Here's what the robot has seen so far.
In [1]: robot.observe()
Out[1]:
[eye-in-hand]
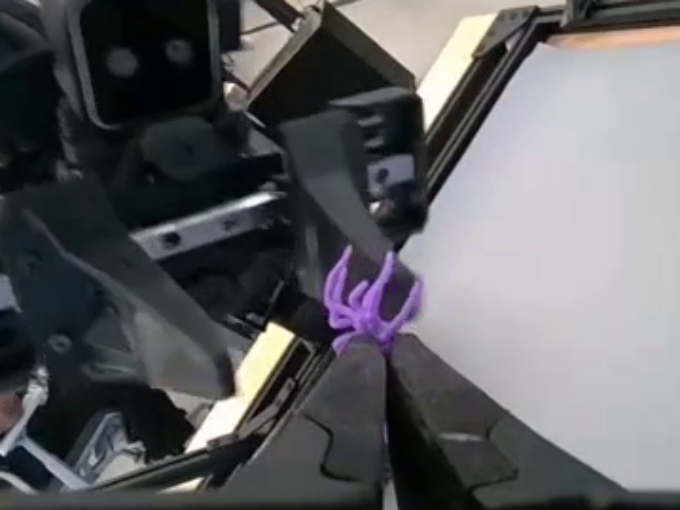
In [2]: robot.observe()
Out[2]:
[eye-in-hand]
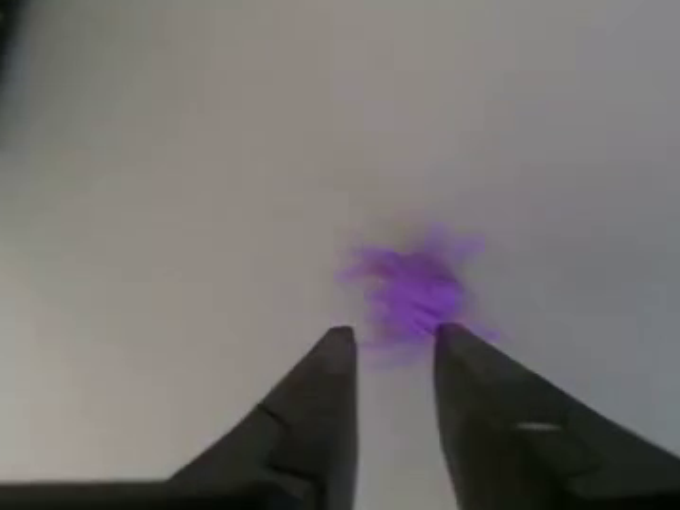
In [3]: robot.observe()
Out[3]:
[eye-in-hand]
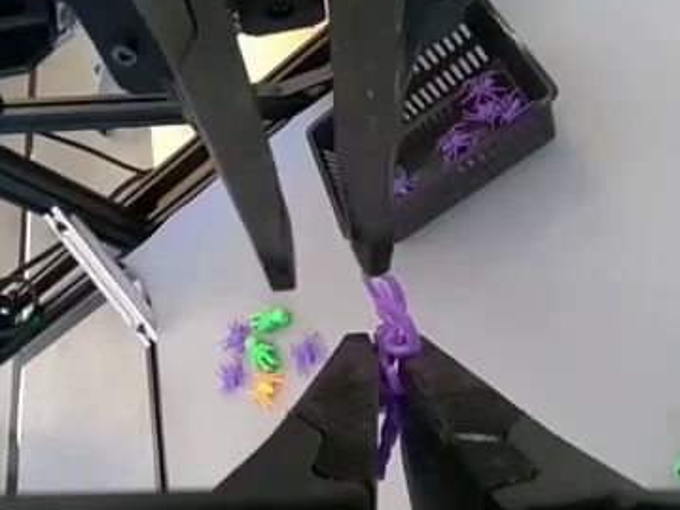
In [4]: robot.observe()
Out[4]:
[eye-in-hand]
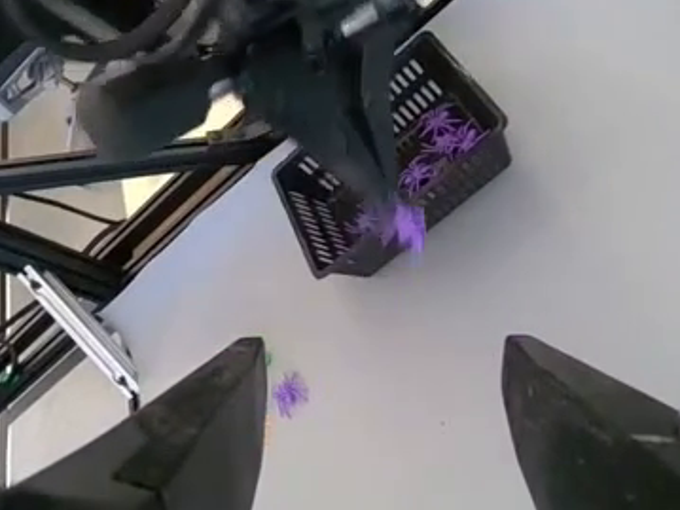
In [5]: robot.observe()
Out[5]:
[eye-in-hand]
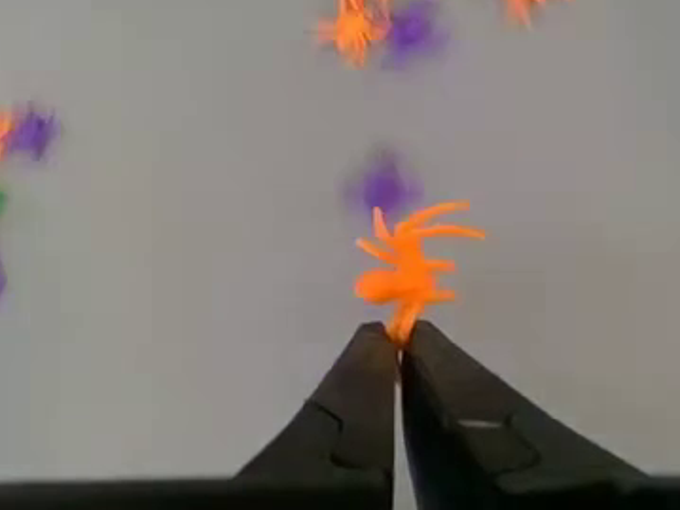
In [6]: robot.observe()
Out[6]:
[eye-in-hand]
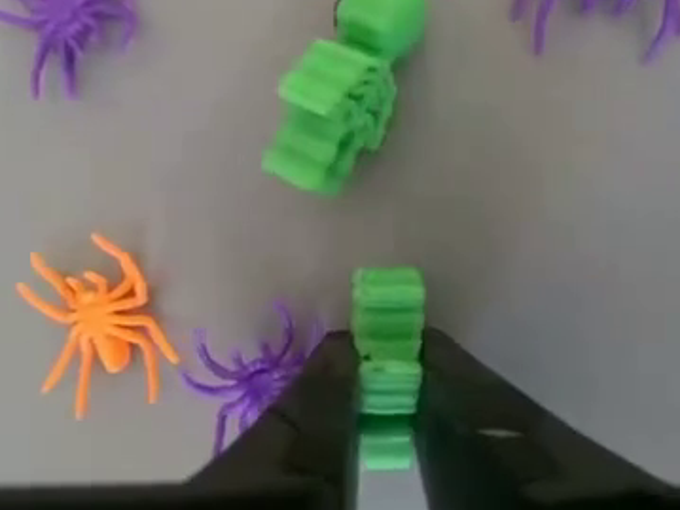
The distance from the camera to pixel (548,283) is 0.10 m.
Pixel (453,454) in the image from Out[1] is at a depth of 0.07 m.
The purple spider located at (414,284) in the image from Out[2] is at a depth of 0.14 m.
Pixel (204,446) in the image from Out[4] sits 0.06 m from the camera.
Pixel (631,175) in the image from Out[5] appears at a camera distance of 0.25 m.
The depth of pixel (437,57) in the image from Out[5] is 0.27 m.
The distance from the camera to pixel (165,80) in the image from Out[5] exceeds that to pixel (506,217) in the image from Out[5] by 0.04 m.
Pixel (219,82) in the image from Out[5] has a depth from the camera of 0.29 m.
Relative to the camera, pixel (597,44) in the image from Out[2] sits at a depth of 0.12 m.
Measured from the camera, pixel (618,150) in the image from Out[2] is 0.12 m away.
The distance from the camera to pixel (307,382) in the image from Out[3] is 0.44 m.
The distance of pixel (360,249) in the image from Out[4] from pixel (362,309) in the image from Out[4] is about 0.05 m.
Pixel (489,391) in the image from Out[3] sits 0.08 m from the camera.
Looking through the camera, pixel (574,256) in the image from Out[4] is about 0.36 m away.
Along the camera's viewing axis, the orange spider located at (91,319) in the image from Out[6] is 0.12 m out.
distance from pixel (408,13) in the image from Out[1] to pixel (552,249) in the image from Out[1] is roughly 3.23 m
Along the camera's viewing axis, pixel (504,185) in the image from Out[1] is 0.54 m out.
